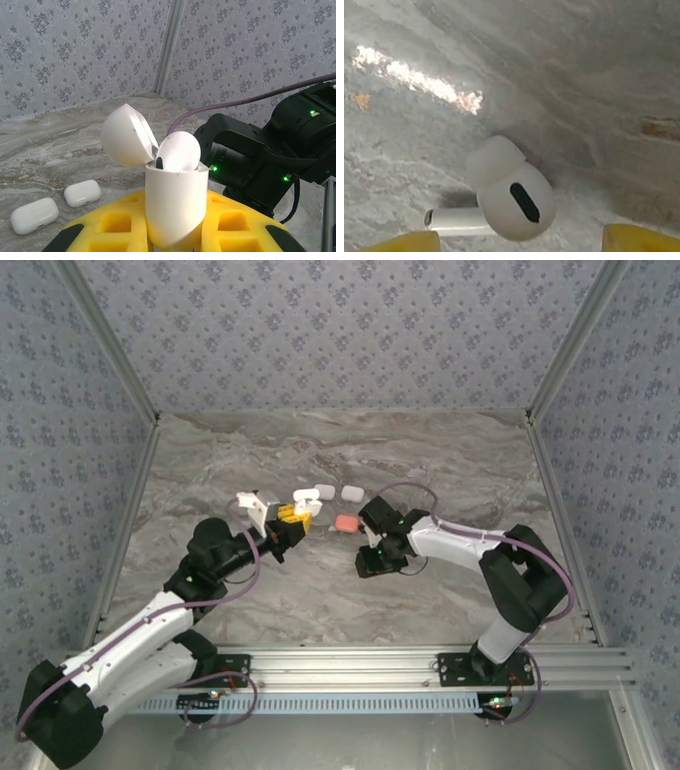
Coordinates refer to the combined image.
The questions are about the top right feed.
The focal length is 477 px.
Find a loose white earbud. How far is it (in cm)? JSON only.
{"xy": [509, 197], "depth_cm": 9.7}
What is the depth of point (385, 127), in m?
0.114
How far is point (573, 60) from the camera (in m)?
0.096
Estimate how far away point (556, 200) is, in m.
0.106
